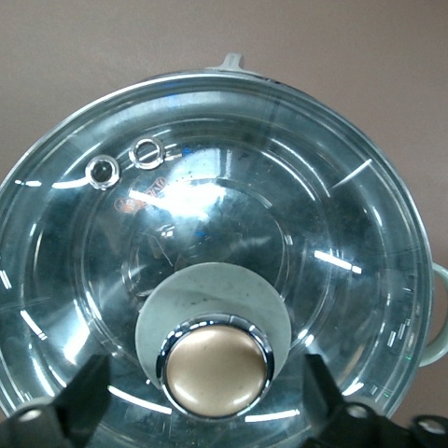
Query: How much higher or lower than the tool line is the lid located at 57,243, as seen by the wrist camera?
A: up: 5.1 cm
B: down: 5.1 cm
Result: A
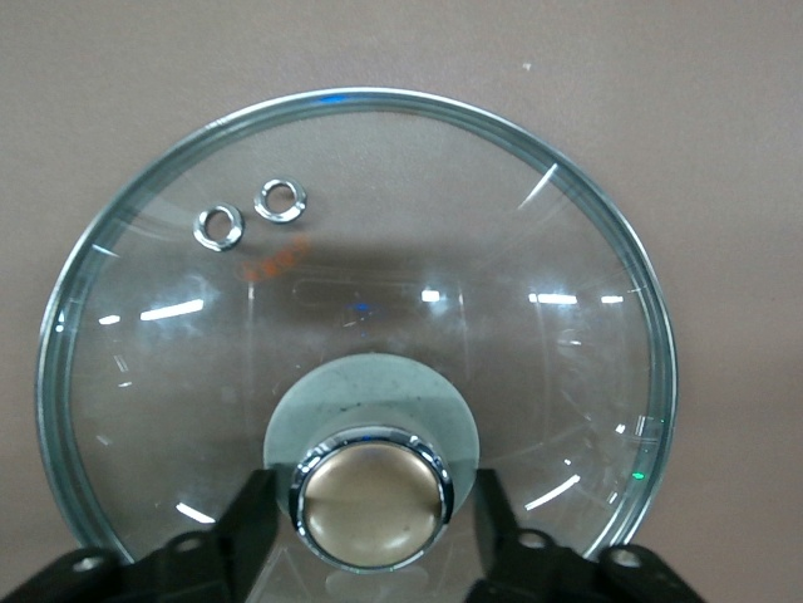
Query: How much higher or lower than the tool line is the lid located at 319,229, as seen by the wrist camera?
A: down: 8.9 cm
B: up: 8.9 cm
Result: B
